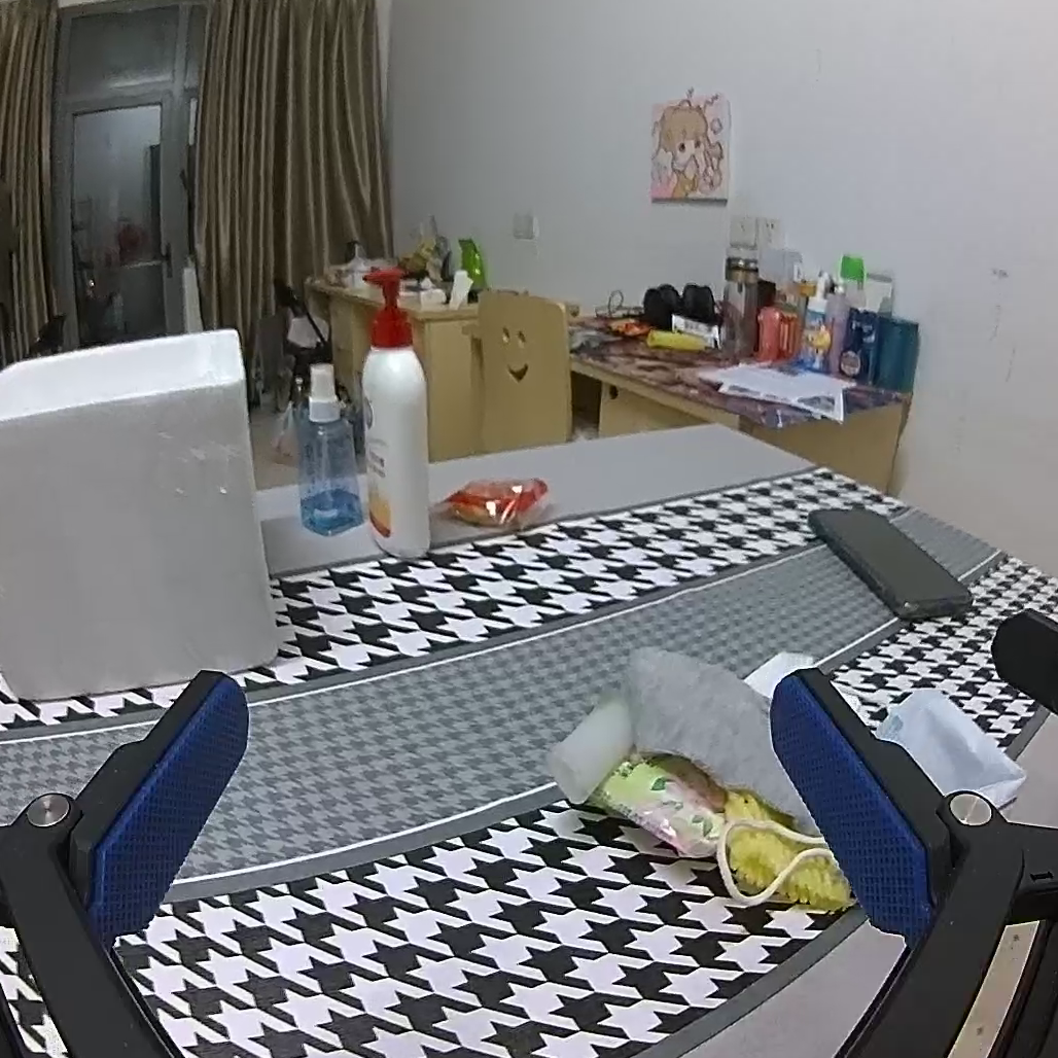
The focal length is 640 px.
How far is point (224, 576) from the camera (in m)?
0.29
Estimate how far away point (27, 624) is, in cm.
25.1
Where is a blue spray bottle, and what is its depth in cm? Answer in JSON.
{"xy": [327, 462], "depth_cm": 46.3}
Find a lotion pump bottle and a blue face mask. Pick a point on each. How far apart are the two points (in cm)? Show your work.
Lotion pump bottle: at (394, 421), depth ≈ 40.6 cm
Blue face mask: at (950, 745), depth ≈ 22.0 cm
Offset across the image ≈ 31.9 cm
Depth offset = 40.6 - 22.0 = 18.6 cm
Distance = sqrt(offset across the image^2 + depth offset^2) = sqrt(31.9^2 + 18.6^2) = 36.9 cm
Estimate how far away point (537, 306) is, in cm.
121.4
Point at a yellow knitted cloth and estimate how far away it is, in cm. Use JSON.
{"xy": [780, 869], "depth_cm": 18.0}
